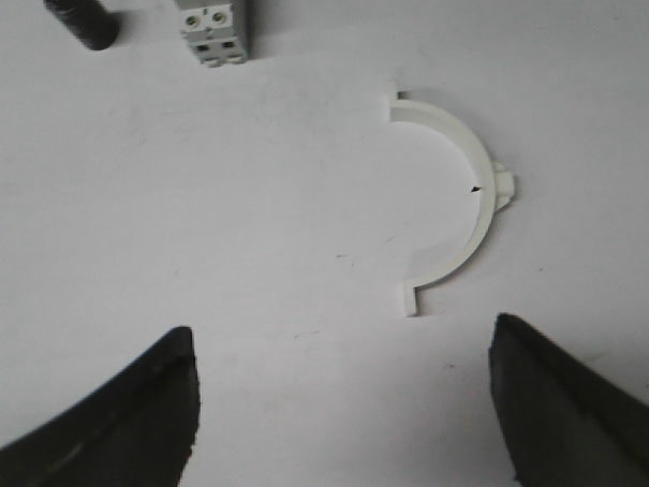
What forward distance along the gripper's axis separates the fingertips from the small black cylinder?
=> 28 centimeters or so.
how much do i slide the jaws over and up or down so they're lined up on the small black cylinder
=> Roughly 18 centimeters left and 8 centimeters up.
